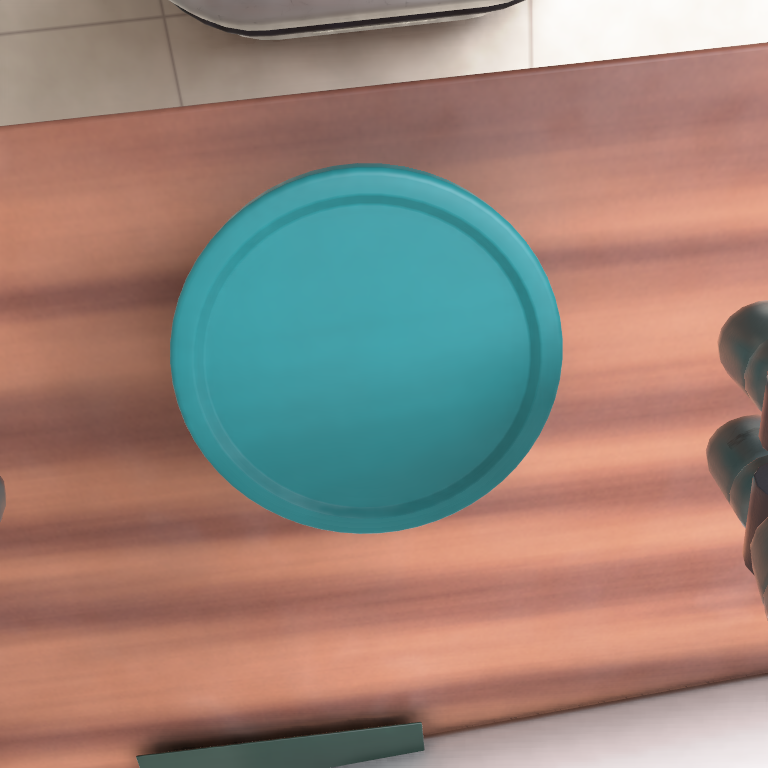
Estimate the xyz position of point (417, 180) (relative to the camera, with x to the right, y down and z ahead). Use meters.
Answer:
(0.006, -0.039, 0.132)

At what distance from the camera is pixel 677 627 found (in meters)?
0.287

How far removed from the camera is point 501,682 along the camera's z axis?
0.294 metres

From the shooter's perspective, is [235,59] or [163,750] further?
[235,59]

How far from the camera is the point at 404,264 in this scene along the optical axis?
0.140 m

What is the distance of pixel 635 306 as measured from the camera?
0.752ft

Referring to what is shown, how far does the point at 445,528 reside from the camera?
0.855 ft

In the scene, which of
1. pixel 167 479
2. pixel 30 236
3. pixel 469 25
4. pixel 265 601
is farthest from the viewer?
pixel 469 25

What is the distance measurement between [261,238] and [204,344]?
2.6 cm

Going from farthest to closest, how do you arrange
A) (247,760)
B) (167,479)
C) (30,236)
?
(247,760), (167,479), (30,236)

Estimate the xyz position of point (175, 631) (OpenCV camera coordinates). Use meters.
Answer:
(-0.083, 0.099, 0.273)

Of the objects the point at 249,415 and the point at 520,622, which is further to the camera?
the point at 520,622

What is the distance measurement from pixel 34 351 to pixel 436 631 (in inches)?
7.27

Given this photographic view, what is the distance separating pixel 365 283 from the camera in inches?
5.55

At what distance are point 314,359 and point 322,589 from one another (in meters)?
0.149

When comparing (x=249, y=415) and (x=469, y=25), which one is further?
(x=469, y=25)

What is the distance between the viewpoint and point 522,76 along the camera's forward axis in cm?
19.9

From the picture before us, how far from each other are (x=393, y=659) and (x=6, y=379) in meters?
0.183

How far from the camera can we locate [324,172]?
13.1cm

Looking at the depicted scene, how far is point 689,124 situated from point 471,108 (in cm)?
6.7

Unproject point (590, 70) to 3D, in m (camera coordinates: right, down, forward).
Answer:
(0.060, -0.091, 0.200)

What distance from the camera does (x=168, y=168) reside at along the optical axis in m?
0.204

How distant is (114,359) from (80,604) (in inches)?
4.13
